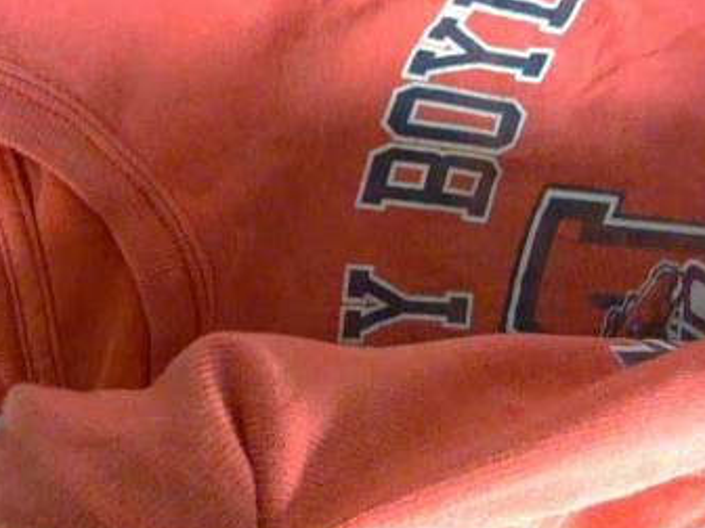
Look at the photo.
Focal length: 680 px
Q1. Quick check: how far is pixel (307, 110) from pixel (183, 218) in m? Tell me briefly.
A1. Close to 0.048 metres.

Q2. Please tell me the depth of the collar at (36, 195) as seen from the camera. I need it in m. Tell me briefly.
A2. 0.165 metres.

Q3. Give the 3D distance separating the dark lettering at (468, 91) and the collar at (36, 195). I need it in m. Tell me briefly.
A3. Roughly 0.130 metres.

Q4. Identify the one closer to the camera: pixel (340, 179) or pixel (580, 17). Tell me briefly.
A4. Pixel (340, 179), it seems.

